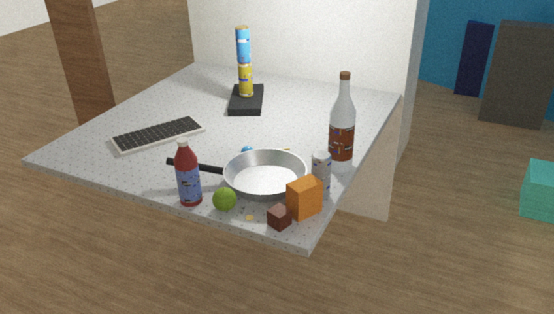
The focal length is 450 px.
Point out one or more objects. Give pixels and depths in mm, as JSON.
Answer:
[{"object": "box", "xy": [246, 104], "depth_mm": 1701}, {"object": "can", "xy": [322, 169], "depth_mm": 1178}, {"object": "keyboard", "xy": [155, 135], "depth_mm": 1536}, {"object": "bottle", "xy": [342, 127], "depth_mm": 1270}]

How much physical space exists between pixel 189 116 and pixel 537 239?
1.646 m

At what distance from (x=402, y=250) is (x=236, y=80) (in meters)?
1.058

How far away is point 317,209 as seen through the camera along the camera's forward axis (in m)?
1.181

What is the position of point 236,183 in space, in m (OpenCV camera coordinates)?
(-0.118, 0.077, 1.307)

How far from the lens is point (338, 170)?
1346mm

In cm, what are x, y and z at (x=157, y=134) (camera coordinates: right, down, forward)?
(-41.0, -7.7, 154.4)

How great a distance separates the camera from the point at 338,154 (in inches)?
51.84

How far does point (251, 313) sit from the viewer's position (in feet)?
5.701

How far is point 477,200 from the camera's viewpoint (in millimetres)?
2312

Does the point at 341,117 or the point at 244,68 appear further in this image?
the point at 244,68

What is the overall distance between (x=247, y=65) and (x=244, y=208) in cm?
67.3

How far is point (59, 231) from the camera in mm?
2173

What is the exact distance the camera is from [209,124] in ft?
5.363

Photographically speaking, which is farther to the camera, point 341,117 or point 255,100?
point 255,100

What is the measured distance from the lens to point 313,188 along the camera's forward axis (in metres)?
1.135

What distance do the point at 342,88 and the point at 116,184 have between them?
2.317 ft

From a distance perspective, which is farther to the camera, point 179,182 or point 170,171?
point 170,171
